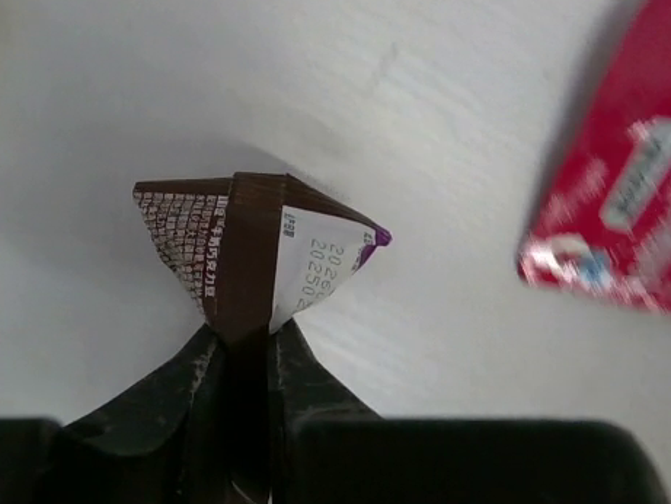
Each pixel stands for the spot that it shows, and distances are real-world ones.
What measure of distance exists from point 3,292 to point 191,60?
0.086m

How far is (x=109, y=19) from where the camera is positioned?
141 mm

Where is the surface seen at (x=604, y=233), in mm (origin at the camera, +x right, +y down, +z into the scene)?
(77, -5, 174)

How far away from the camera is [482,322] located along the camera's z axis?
0.186 meters

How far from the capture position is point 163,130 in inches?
5.95

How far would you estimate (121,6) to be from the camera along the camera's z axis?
14.0 cm

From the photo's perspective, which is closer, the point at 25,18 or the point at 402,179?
the point at 25,18

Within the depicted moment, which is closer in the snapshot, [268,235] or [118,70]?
[268,235]

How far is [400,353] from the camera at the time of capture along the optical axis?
7.29 inches

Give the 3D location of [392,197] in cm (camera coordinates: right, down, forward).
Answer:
(1.6, -1.6, 16.8)

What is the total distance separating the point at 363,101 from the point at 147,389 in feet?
0.328

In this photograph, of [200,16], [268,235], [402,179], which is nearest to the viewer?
[268,235]

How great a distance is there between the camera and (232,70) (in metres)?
0.150

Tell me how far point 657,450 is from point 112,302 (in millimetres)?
195

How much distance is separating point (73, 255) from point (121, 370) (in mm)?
40

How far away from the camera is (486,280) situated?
0.181 metres

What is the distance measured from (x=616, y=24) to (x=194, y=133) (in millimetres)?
118

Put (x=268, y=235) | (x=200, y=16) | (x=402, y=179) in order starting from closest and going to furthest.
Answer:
(x=268, y=235)
(x=200, y=16)
(x=402, y=179)

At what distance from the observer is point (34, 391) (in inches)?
6.65

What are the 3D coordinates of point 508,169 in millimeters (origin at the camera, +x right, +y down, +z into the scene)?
(49, -24, 171)

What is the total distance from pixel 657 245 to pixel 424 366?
0.076 m

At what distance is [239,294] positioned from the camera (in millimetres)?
123

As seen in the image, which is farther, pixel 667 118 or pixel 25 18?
pixel 667 118
